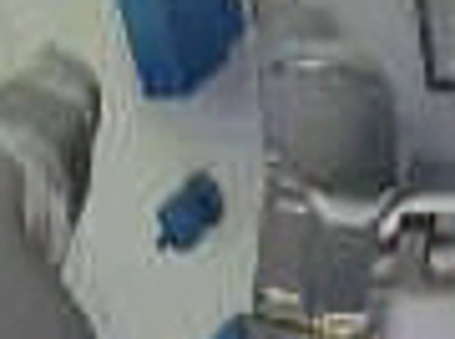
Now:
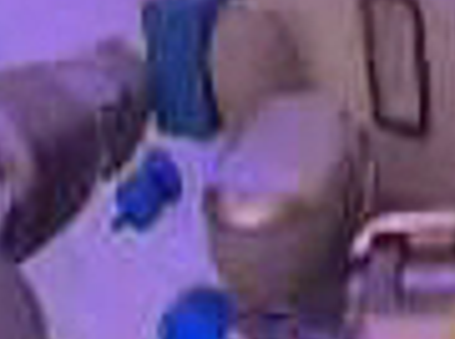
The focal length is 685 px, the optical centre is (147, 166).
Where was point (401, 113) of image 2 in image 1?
[454, 72]
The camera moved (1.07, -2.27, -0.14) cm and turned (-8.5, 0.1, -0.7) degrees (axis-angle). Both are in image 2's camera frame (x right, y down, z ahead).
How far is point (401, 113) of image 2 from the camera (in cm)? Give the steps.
In image 1: (454, 72)
Lens distortion: too large to triangulate
Estimated depth ≈ 11.6 cm
